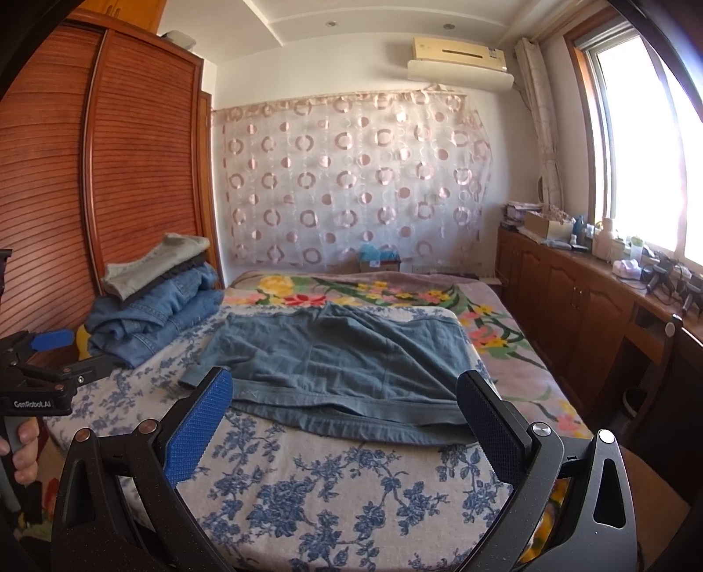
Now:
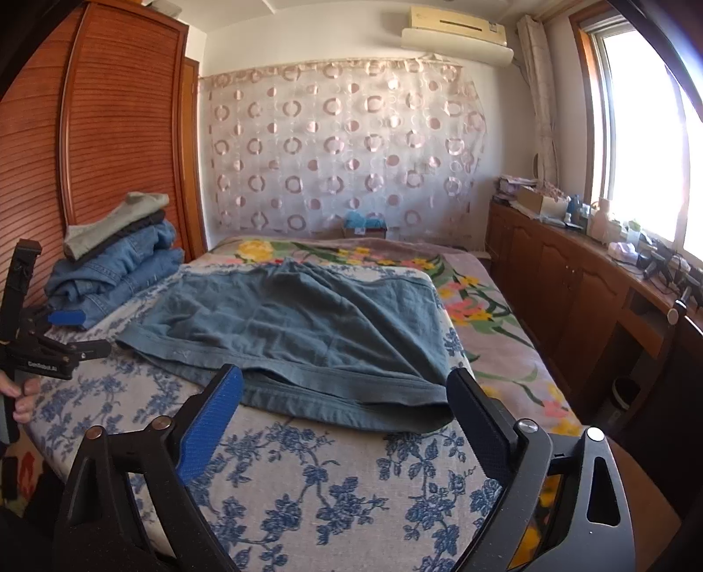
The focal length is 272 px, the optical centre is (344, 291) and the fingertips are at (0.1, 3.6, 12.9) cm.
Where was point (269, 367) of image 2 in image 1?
[338, 402]
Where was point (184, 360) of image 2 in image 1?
[254, 399]
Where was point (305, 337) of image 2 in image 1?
[361, 375]
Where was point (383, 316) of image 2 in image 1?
[424, 353]
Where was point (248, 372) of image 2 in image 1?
[319, 407]
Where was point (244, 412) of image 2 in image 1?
[321, 440]
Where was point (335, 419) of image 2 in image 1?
[401, 439]
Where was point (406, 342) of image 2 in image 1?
[446, 375]
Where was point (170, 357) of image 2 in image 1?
[239, 397]
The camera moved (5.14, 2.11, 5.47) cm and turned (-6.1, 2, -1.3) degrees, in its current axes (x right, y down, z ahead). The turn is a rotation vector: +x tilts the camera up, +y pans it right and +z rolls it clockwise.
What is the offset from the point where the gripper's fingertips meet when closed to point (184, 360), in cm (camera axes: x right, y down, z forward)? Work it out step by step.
In image 1: (254, 399)
Lens distortion: too large to triangulate
Depth ≈ 24.8 cm
Right of the camera ≈ -17.1 cm
Down from the camera ≈ 7.4 cm
Offset = (right, down, depth) − fingertips = (-17.1, 7.4, 24.8) − (0.1, 3.6, 12.9) = (-17.2, 3.8, 11.9) cm
Between the fingers? no
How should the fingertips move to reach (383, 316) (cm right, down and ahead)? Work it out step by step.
In image 1: (424, 353)
Lens distortion: too large to triangulate
Depth ≈ 31.8 cm
Right of the camera = (x − centre x) × depth ÷ focal length = (383 − 344) × 31.8 ÷ 272 = 4.6 cm
Down from the camera = (y − centre y) × depth ÷ focal length = (316 − 291) × 31.8 ÷ 272 = 2.9 cm
Offset = (right, down, depth) − fingertips = (4.6, 2.9, 31.8) − (0.1, 3.6, 12.9) = (4.5, -0.7, 18.9) cm
Between the fingers? no
